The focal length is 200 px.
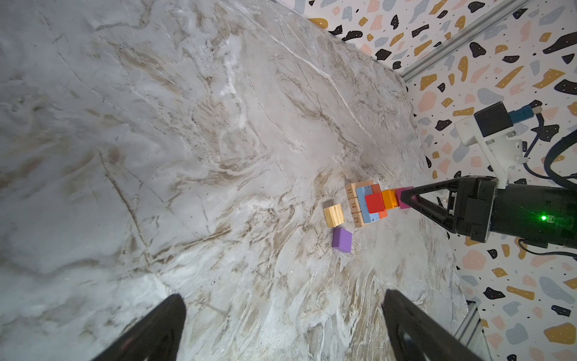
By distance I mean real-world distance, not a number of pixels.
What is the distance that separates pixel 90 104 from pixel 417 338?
28.4 cm

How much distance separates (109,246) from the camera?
0.176m

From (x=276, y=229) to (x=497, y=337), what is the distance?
0.793 metres

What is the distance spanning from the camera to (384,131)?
1.725ft

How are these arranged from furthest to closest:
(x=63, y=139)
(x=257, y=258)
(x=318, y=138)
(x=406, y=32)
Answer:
(x=406, y=32) → (x=318, y=138) → (x=257, y=258) → (x=63, y=139)

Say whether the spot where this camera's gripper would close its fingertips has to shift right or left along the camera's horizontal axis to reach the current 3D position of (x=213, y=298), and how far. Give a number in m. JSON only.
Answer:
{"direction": "left", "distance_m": 0.076}

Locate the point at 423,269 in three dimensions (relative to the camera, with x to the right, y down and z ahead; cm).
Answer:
(33.0, 18.1, 49.0)

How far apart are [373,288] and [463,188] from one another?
0.214 meters

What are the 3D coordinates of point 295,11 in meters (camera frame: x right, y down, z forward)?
(0.020, -0.358, 0.440)

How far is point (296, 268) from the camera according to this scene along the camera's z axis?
0.920ft

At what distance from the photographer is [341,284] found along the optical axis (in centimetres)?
32.2

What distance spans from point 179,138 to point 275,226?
15.2 cm

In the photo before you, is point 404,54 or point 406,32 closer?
point 406,32

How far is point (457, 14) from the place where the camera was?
0.550 metres

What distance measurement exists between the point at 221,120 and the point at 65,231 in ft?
0.586

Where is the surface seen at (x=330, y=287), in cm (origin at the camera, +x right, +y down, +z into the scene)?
(6.7, 13.8, 30.8)

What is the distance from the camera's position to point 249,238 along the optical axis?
0.822 feet

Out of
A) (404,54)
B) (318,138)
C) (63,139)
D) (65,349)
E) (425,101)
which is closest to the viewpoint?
(65,349)

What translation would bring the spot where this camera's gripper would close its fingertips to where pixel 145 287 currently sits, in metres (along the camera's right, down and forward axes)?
(-0.126, 0.031, 0.090)

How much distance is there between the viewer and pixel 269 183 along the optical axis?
285mm

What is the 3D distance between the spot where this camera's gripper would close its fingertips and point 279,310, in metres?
0.182

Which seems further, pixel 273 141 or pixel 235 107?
pixel 273 141

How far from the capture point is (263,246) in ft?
0.849

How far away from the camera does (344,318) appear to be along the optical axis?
0.311m

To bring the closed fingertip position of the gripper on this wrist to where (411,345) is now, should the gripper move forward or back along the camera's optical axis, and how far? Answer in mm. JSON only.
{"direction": "back", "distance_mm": 19}

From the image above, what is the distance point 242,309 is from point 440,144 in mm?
772
